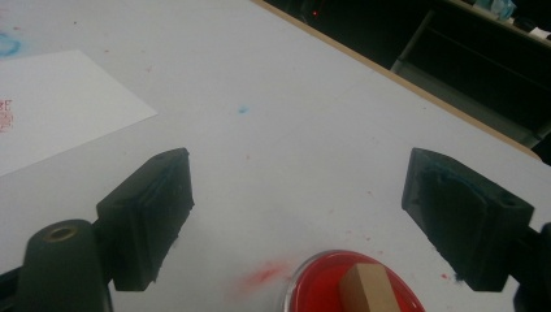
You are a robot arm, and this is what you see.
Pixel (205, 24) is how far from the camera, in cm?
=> Estimated at 37.1 centimeters.
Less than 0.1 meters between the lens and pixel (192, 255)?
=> no
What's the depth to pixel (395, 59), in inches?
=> About 59.1 inches from the camera.
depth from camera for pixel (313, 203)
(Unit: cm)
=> I'd estimate 20.3 centimeters.
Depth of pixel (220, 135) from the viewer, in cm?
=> Somewhere near 22.5 centimeters.
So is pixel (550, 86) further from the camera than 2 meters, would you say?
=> no
